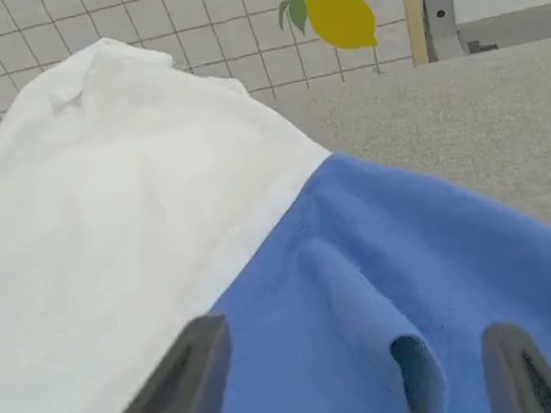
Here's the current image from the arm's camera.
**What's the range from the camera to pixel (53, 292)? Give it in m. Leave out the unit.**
0.257

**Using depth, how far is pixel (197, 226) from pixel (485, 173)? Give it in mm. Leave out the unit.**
118

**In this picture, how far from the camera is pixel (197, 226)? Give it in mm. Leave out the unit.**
268

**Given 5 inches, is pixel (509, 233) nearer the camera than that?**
No

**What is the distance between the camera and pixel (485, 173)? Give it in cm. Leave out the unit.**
26.4

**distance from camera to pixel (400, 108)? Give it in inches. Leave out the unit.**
13.2

